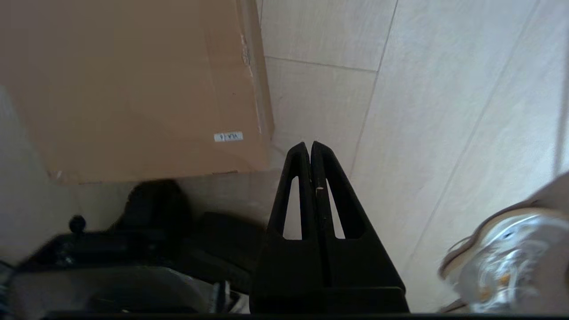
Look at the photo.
[request] How far away does the spot at <343, 152> sit from the point where this was shot?
[reply] Close to 593 mm.
